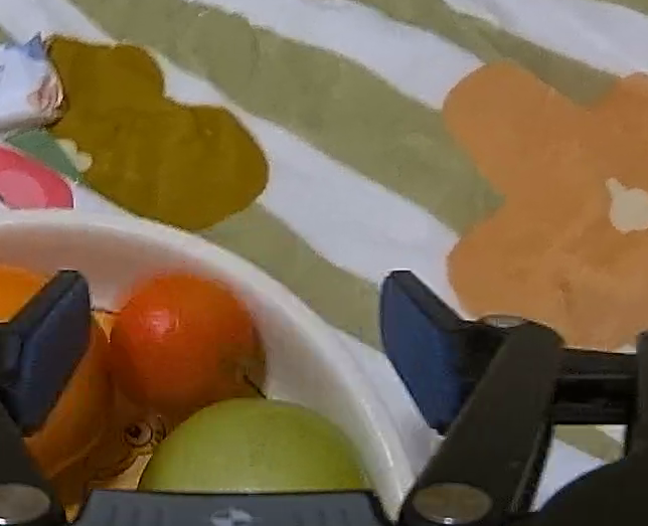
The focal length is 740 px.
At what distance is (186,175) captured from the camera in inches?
19.14

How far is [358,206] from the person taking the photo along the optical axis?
0.468 metres

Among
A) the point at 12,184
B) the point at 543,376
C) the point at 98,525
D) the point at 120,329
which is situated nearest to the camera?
the point at 98,525

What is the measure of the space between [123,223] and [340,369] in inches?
2.93

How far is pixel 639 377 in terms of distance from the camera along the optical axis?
0.285ft

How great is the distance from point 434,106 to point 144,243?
330 mm

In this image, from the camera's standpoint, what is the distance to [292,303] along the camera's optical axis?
0.197 metres

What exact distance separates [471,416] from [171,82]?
502 mm

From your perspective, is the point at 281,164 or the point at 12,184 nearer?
the point at 12,184

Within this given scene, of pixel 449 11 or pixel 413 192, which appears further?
pixel 449 11

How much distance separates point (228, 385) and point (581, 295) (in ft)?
0.987

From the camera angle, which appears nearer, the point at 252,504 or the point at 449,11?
the point at 252,504

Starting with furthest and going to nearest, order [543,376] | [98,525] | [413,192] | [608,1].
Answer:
[608,1], [413,192], [543,376], [98,525]

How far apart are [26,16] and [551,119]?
43.5cm

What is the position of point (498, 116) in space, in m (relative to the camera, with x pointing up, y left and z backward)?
(0.096, -0.120, -0.495)

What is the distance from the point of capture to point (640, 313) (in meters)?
0.425

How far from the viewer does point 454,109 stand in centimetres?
49.5

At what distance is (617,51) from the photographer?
51.7 cm

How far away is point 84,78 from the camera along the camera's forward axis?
0.539m

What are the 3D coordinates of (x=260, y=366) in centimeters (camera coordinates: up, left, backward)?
(-2.8, 1.6, -19.8)

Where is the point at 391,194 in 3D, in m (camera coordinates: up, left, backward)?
(0.042, -0.043, -0.469)

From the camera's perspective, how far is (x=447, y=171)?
1.542 ft
